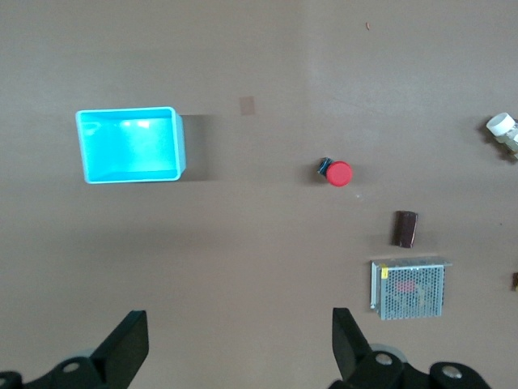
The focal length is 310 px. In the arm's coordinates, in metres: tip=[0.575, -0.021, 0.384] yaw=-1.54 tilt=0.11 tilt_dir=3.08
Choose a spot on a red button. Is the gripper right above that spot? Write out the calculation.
Red button: at (338, 174)
Going straight down, the gripper lands at: (257, 188)
Offset right in the image ≈ 0.123 m
Offset up in the image ≈ 0.032 m
Image right, in the arm's axes = (cos(yaw), sin(yaw)) = (cos(-1.54), sin(-1.54)) = (0.031, -1.000)
Image up, in the arm's axes = (-sin(yaw), cos(yaw)) = (1.000, 0.031)
Move = offset right * image right + offset up * image up = 0.123 * (0.031, -1.000) + 0.032 * (1.000, 0.031) = (0.036, -0.122) m
New position = tip + move = (0.575, -0.021) + (0.036, -0.122) = (0.611, -0.143) m
Distance to move = sqrt(0.036^2 + (-0.122)^2) = 0.127 m
Lined up (within 0.02 m)? 0.127 >= 0.02, so no
